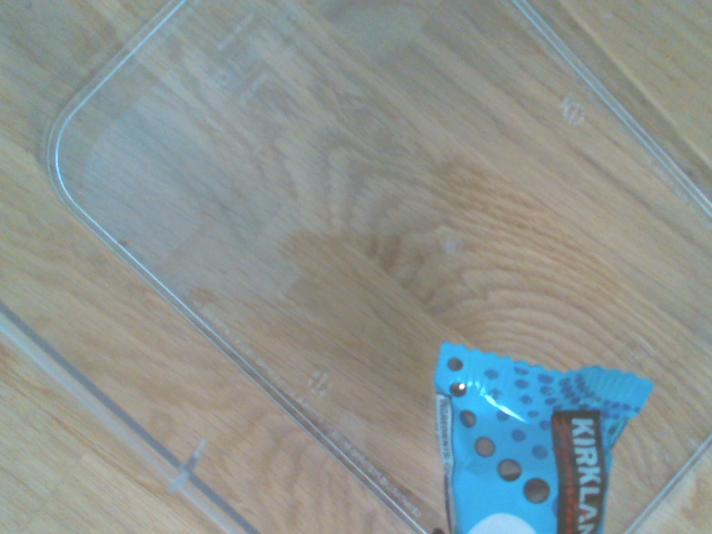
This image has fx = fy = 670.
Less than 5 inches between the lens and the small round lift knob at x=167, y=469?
Small round lift knob not found
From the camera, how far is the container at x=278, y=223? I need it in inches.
Around 8.8 inches
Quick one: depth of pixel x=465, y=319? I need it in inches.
Around 9.1 inches
